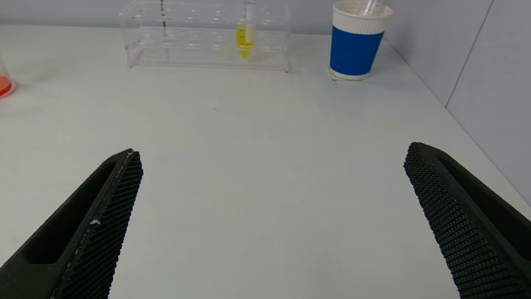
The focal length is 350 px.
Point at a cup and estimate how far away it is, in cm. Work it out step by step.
Pixel: (357, 28)
Edge pixels: (331, 38), (379, 42)
Span in pixels = sqrt((379 - 331)^2 + (42 - 38)^2) = 48 px
Actual span ≈ 6.3 cm
Depth = focal length * actual span / span in pixels = 350 * 6.3 / 48 = 45.9 cm
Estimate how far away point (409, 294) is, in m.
0.240
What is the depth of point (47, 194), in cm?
30.3
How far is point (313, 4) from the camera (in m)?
0.639
